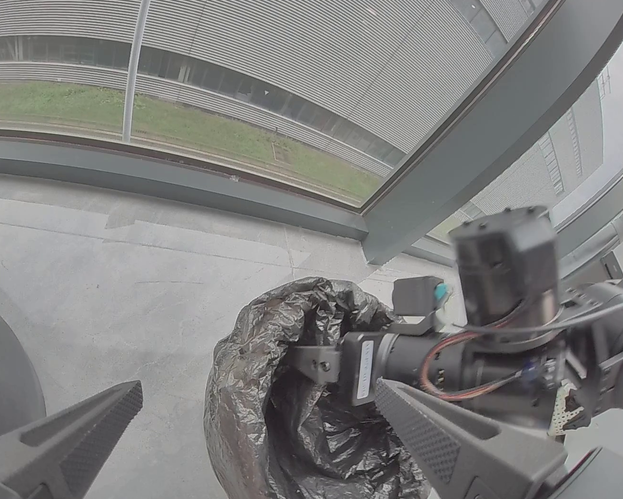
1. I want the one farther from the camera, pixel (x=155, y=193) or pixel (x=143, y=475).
Pixel (x=155, y=193)
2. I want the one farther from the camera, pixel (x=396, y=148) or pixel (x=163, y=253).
Pixel (x=396, y=148)
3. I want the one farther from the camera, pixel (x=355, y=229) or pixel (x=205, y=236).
Pixel (x=355, y=229)
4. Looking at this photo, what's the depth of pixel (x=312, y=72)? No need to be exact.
40 cm
